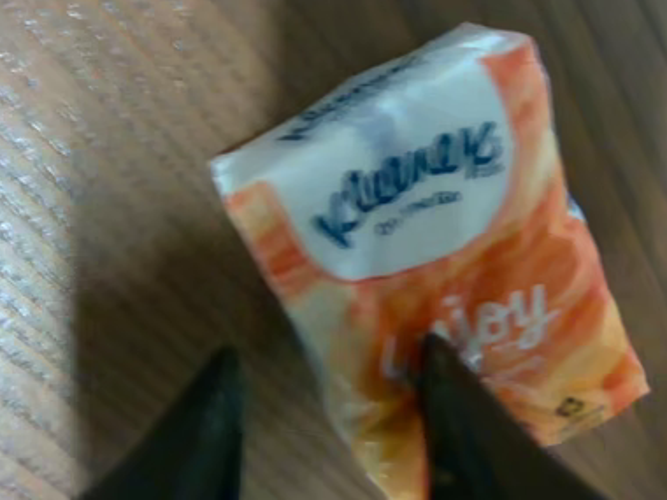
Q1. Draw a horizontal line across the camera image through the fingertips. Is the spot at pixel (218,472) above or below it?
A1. Below.

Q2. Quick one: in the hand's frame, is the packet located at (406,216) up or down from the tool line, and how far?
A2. Up 0.033 meters.

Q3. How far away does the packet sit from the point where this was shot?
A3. 0.081 meters.

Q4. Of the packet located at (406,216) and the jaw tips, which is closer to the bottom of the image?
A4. The jaw tips.

